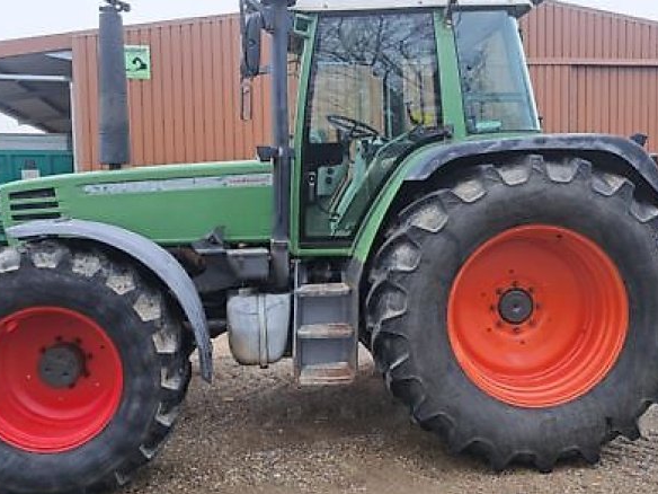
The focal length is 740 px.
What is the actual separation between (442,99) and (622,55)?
12.7 meters

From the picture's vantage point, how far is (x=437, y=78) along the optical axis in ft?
12.9

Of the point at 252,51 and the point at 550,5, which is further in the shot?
the point at 550,5

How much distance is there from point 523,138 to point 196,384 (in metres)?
2.81

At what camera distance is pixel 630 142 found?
367 cm

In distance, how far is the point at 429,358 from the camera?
137 inches

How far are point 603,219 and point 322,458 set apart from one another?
5.94ft

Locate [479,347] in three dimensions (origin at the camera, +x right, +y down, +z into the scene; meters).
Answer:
(0.76, 0.51, 3.78)

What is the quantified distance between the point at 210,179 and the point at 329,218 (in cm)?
70

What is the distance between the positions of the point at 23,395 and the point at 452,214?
222cm

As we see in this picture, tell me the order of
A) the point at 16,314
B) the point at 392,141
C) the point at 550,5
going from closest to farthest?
1. the point at 16,314
2. the point at 392,141
3. the point at 550,5

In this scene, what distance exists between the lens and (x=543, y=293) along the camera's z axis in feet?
12.6

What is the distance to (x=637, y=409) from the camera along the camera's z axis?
11.9 feet

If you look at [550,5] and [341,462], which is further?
[550,5]

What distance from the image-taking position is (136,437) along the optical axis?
3307 mm

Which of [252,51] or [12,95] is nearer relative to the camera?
[252,51]

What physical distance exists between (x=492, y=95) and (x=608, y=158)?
68cm

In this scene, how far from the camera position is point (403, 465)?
145 inches

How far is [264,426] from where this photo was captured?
14.0 ft

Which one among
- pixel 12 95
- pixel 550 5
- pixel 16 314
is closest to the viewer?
pixel 16 314

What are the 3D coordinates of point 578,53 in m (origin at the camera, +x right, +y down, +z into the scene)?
(4.96, -3.85, 14.82)

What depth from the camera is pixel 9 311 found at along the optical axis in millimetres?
3290

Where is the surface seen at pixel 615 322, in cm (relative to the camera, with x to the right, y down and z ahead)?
(141, 37, 371)
